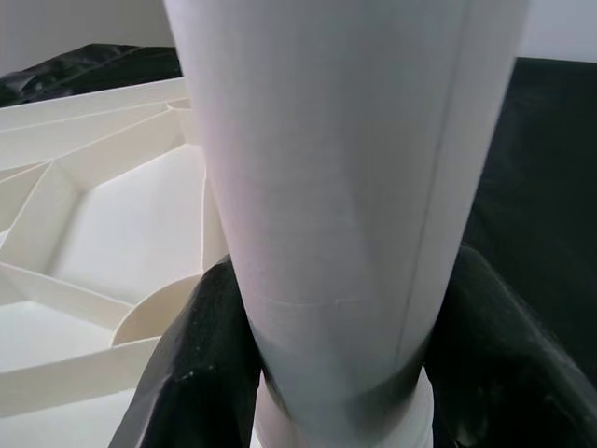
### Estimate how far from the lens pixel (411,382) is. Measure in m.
0.070

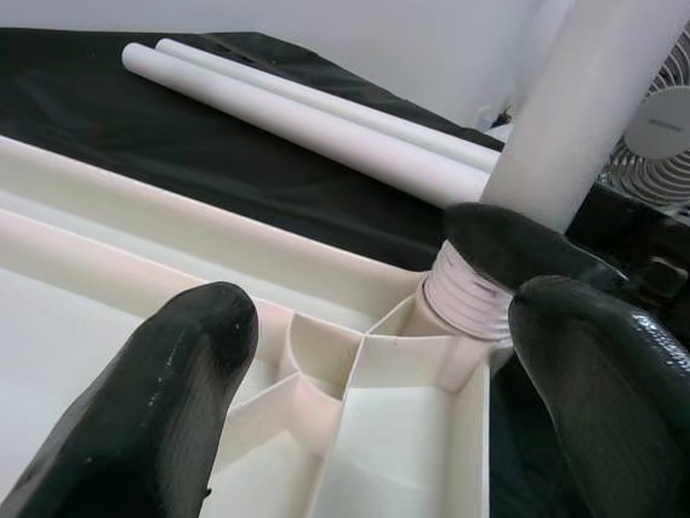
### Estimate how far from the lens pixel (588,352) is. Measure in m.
0.075

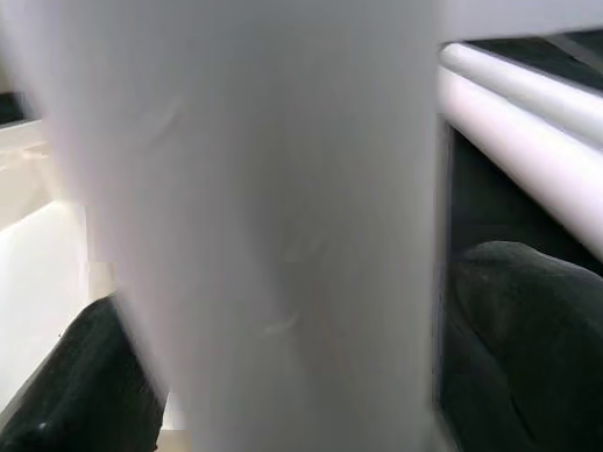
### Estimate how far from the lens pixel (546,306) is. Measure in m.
0.071

